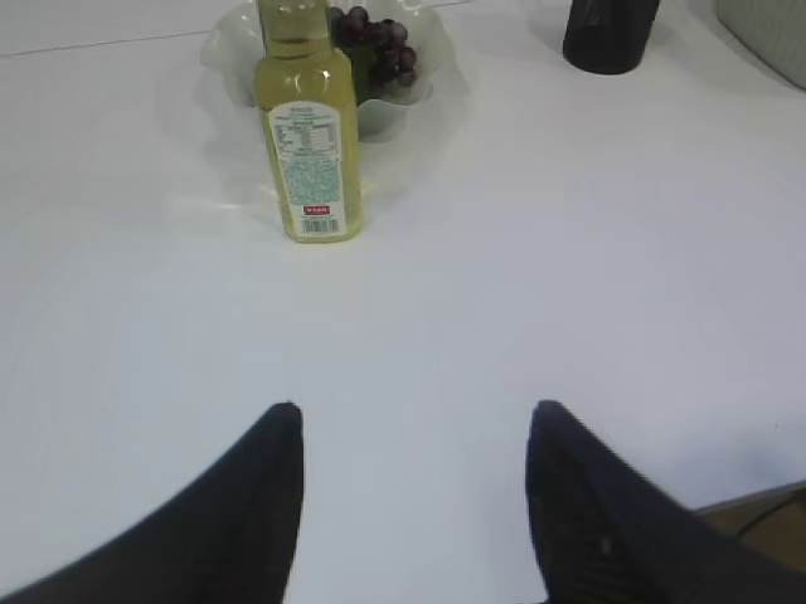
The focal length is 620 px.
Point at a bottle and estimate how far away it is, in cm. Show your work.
Pixel: (309, 139)
Opposite edges: (262, 126), (357, 112)
Apparent size = √((357 − 262)² + (126 − 112)²) = 96 px
Actual size ≈ 6.0 cm
Depth = focal length × actual size / apparent size = 620 × 6.0 / 96 = 38.8 cm
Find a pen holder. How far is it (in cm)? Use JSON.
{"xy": [611, 32], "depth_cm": 58.0}
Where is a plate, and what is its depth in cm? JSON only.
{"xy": [426, 91], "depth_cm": 53.6}
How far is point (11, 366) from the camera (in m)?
0.406
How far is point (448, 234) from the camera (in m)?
0.476
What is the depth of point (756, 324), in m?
0.425
